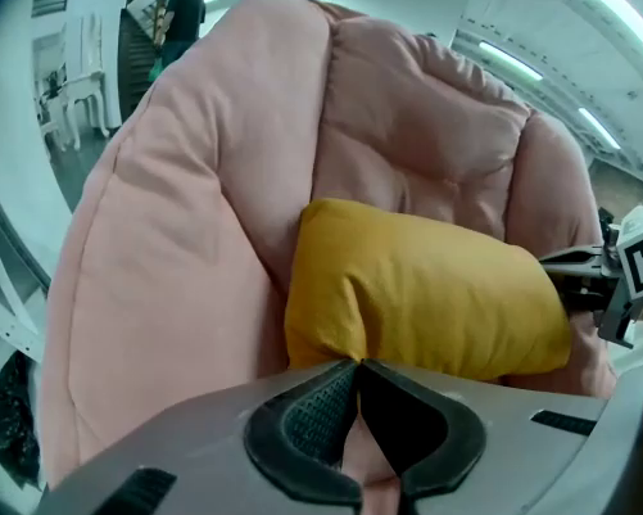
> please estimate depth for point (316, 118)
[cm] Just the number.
20.0
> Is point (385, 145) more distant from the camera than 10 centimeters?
yes
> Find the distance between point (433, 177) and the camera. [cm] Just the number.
24.2
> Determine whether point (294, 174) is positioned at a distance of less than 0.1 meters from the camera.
no
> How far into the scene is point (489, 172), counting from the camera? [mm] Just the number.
225
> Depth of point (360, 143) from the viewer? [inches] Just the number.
8.7
